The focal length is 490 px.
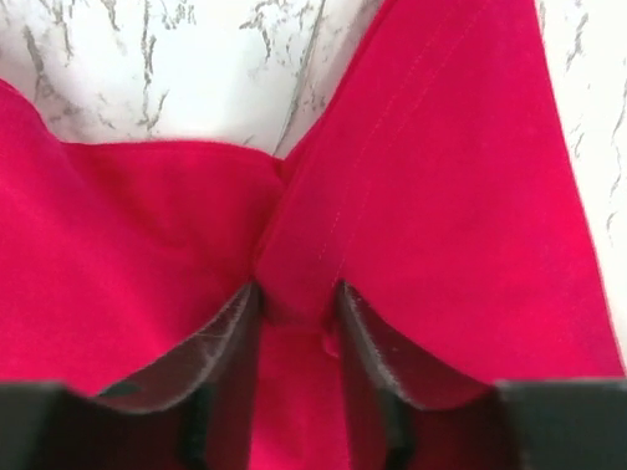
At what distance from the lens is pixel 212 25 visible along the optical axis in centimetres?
13.4

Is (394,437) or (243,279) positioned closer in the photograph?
(394,437)

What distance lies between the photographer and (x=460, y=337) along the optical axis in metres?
0.172

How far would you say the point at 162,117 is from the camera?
0.444ft

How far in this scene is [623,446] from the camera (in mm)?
32

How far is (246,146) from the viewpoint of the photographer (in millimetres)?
143

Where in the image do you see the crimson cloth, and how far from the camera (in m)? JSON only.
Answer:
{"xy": [306, 240], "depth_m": 0.149}

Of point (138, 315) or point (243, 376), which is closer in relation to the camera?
point (243, 376)

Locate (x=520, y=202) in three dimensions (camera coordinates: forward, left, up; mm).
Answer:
(168, -71, 11)

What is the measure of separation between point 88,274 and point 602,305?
0.183 m

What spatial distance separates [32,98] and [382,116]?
98 millimetres

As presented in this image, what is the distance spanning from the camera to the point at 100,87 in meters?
0.130

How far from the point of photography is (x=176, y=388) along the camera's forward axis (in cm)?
7.4

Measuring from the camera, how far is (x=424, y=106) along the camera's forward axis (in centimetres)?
15.1

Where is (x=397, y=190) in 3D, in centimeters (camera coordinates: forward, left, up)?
(15.4, -2.6, 1.4)

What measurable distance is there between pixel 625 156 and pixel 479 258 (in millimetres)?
71

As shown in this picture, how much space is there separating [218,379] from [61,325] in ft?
0.254

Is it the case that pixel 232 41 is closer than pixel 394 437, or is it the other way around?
pixel 394 437
